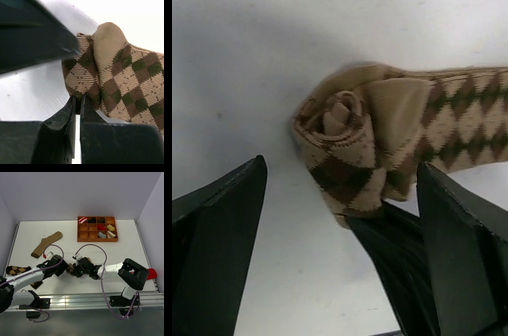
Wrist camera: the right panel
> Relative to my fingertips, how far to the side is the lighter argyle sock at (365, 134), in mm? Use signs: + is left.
-11
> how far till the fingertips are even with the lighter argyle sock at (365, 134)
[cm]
2.4
